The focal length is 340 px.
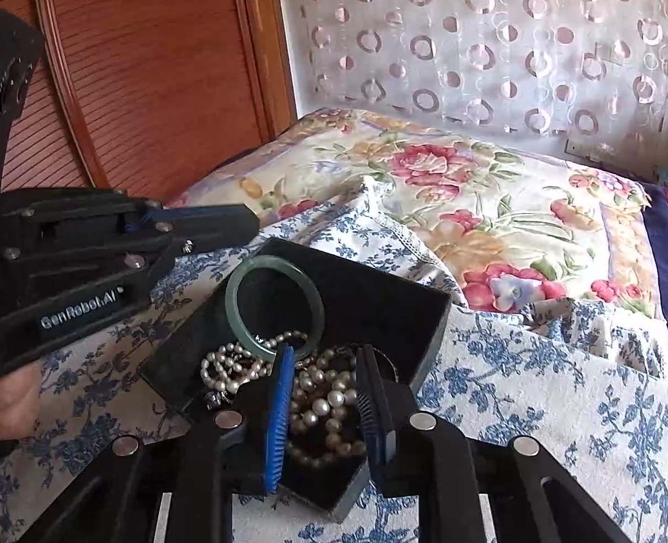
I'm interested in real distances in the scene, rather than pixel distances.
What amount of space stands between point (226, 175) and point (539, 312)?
2.735 feet

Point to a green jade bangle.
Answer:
(239, 307)

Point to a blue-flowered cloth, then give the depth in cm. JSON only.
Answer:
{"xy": [576, 395], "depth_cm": 17.1}

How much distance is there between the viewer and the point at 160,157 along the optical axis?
2.945 feet

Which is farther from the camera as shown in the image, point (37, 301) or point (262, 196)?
point (262, 196)

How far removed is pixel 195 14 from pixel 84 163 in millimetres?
585

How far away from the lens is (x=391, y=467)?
69 mm

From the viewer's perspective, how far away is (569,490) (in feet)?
0.161

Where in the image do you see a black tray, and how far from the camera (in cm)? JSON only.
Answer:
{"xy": [381, 296], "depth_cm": 19.8}

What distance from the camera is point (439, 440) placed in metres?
0.071

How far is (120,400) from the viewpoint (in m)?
0.205

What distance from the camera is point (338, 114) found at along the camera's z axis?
1259mm

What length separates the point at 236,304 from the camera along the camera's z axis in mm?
192

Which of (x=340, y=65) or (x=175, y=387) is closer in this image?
(x=175, y=387)

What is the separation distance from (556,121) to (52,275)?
2.023 metres

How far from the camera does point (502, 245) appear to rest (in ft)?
2.263

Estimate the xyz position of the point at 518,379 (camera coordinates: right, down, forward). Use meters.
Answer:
(0.120, 0.069, 0.190)

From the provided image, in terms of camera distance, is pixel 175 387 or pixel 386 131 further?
pixel 386 131

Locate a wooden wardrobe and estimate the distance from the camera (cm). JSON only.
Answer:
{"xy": [133, 36], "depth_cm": 65.0}

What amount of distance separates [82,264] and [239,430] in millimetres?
69

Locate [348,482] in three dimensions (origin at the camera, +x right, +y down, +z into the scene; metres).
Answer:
(0.006, 0.081, 0.113)
